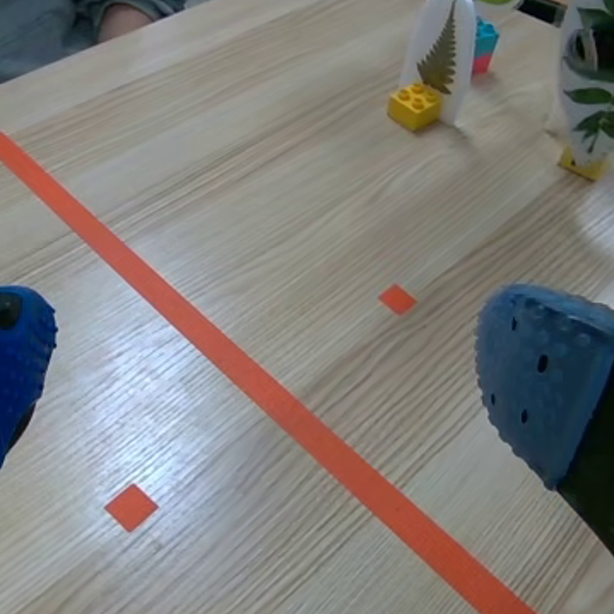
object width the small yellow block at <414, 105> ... 1.7 in
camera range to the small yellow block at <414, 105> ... 22.0 in
